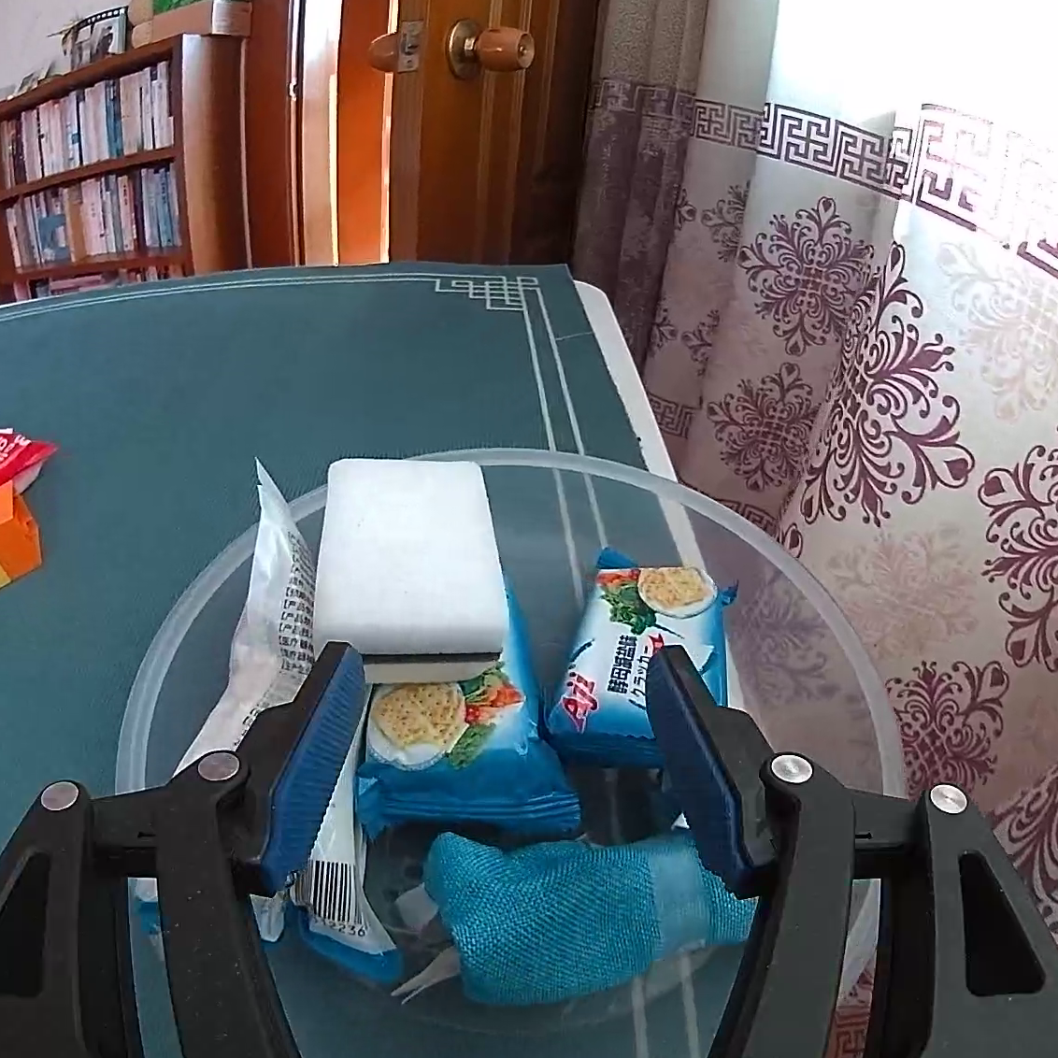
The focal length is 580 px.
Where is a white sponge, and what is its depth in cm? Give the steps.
Pixel: (408, 584)
Opposite edges: (317, 571), (500, 571)
Size in the image = 500 − 317 = 183 px
True size ≈ 4.5 cm
Depth = focal length × true size ÷ size in the image = 580 × 4.5 ÷ 183 = 14.3 cm
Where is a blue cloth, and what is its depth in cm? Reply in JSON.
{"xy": [544, 922], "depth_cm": 9.4}
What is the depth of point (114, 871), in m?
0.06
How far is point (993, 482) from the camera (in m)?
0.18
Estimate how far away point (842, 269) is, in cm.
39.5
